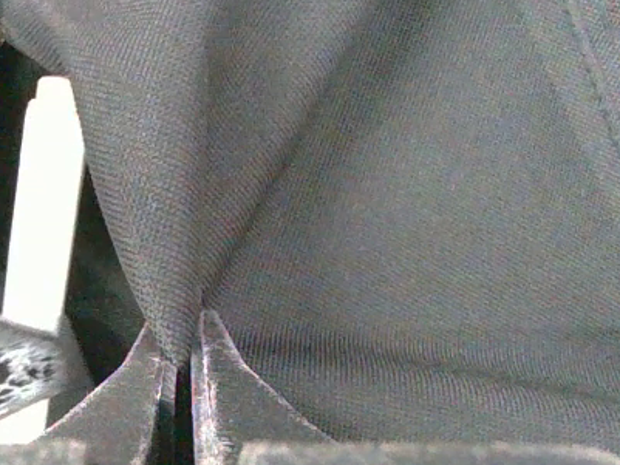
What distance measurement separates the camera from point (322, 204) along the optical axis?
0.674ft

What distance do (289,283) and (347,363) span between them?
0.094 feet

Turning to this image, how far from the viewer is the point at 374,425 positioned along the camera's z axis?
0.193 m

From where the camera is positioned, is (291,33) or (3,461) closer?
(3,461)

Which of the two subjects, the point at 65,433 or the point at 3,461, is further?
the point at 65,433

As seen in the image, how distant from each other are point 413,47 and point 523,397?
0.346 feet

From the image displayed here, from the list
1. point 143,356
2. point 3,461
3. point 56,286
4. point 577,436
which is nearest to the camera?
point 3,461

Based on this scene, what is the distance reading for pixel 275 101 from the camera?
0.545ft

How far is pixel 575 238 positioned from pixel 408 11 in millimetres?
81

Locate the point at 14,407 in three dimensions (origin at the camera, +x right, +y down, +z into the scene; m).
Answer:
(-0.062, 0.037, 0.131)

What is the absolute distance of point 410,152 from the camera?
20.8 centimetres

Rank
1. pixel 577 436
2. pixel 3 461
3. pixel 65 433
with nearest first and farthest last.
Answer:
pixel 3 461 < pixel 65 433 < pixel 577 436

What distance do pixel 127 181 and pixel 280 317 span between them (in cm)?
9.0

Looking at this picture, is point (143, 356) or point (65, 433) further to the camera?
point (143, 356)

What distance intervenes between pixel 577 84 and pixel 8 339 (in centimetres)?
16.7

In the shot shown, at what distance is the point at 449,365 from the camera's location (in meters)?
0.201

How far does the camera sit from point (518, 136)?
20.7 cm

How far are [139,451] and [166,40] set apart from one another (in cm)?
8.9

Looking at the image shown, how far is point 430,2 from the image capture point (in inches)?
8.30

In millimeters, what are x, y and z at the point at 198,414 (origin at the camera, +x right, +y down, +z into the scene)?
(-15, 25, 88)

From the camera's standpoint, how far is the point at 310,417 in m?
0.192

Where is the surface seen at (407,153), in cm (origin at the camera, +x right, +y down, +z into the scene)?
(2.8, -2.3, 20.8)

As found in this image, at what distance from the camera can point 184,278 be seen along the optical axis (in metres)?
0.120
